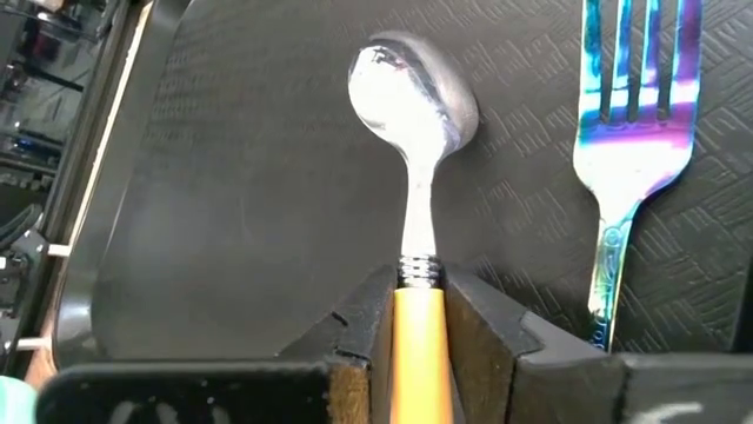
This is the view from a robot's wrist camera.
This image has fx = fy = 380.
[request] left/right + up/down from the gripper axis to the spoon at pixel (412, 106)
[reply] In gripper coordinates, pointing the fingers straight at the spoon at pixel (412, 106) calls for a shift of 0.1 inches left and 1.8 inches up.
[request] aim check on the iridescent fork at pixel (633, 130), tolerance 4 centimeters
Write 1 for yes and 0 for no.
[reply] 0
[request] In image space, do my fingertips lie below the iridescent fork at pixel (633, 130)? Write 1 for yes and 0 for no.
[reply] 1.
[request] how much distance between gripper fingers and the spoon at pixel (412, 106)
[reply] The spoon at pixel (412, 106) lies roughly 1.9 inches from the fingertips.
